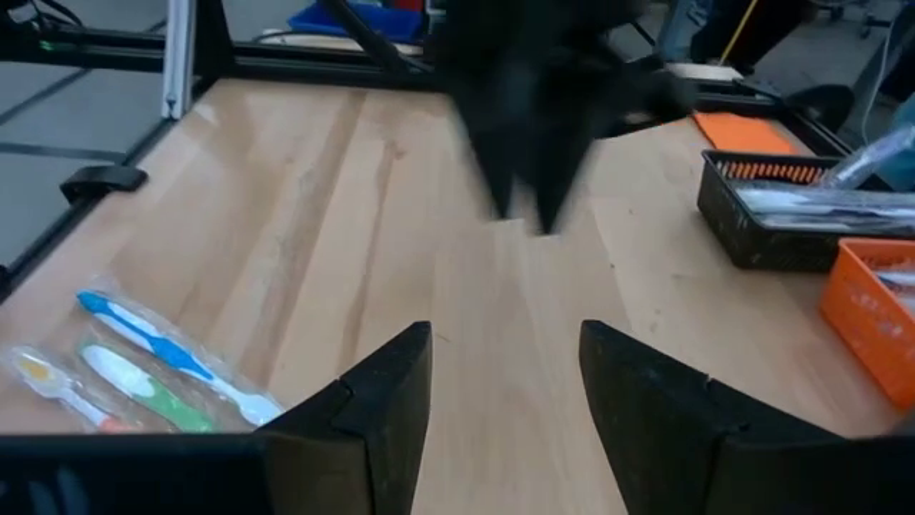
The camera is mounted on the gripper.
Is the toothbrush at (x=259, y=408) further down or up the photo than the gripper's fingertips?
Down.

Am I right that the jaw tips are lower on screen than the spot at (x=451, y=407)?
No.

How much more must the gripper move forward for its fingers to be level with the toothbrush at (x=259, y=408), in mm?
Approximately 114mm.

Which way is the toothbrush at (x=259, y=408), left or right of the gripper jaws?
Left.

